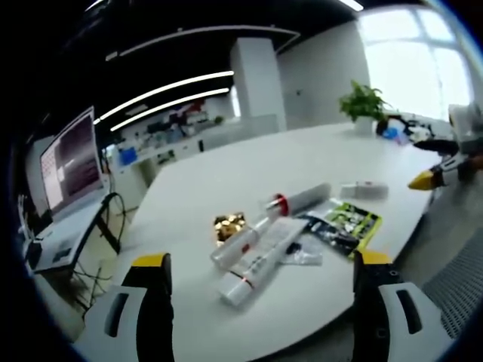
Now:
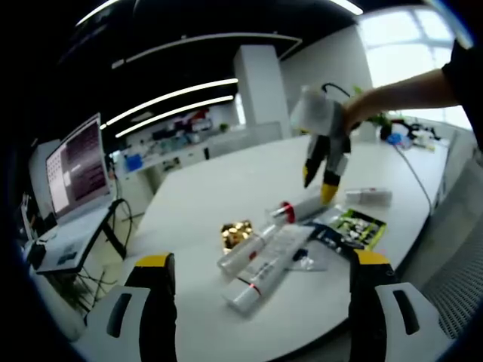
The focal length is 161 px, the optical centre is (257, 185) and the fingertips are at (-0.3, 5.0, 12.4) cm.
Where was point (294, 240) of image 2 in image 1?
[288, 234]
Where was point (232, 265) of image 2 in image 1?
[224, 259]
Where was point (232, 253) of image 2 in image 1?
[225, 245]
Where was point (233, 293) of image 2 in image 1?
[226, 287]
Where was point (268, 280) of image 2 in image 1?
[261, 274]
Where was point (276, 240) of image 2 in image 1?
[269, 233]
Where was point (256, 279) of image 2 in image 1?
[249, 273]
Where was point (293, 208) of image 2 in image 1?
[287, 201]
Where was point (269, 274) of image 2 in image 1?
[261, 267]
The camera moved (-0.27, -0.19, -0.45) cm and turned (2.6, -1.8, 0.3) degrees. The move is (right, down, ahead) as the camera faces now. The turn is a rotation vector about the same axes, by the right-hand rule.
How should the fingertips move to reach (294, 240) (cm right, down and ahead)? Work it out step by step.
Match in image 1: (288, 234)
Lens distortion: small
Without the rotation = (288, 234) rotated by (-2.6, 1.8, -0.3) degrees = (294, 242)
Disparity in y = 242 - 240 = 2 px, too small to triangulate
Estimated depth ~ 24.2 cm
Right of the camera ~ 6.0 cm
Down from the camera ~ 8.8 cm
From the fingertips = (right, down, depth) - fingertips = (6.0, 8.8, 24.2) - (-0.3, 5.0, 12.4) = (6.3, 3.8, 11.8) cm
Would the fingertips close on that exact spot? no
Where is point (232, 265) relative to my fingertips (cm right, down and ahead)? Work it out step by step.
Match in image 1: (224, 259)
Lens distortion: small
Without the rotation = (224, 259) rotated by (-2.6, 1.8, -0.3) degrees = (229, 268)
Disparity in x = 229 - 232 = -3 px, too small to triangulate
Estimated depth ~ 21.4 cm
Right of the camera ~ -3.7 cm
Down from the camera ~ 11.8 cm
From the fingertips = (right, down, depth) - fingertips = (-3.7, 11.8, 21.4) - (-0.3, 5.0, 12.4) = (-3.4, 6.8, 9.0) cm
Would the fingertips close on that exact spot? no
